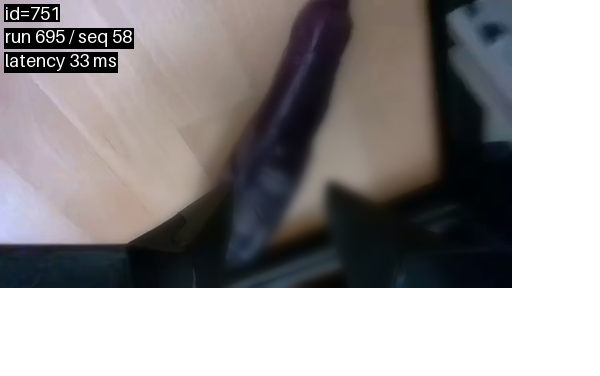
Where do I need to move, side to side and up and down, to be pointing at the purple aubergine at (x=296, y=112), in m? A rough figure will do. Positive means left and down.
-0.01, -0.03
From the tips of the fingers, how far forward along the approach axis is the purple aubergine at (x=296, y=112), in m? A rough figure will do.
0.02
